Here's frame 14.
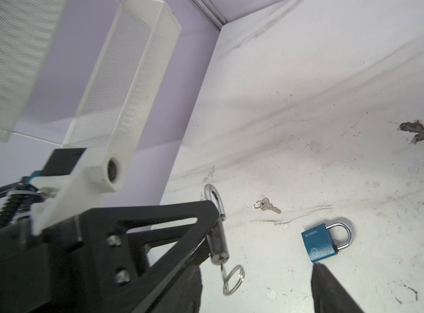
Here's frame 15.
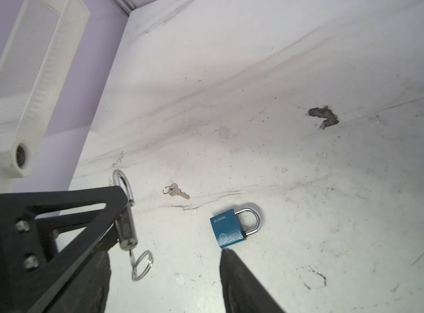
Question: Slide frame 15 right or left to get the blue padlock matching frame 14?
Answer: right

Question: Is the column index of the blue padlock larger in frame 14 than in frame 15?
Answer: yes

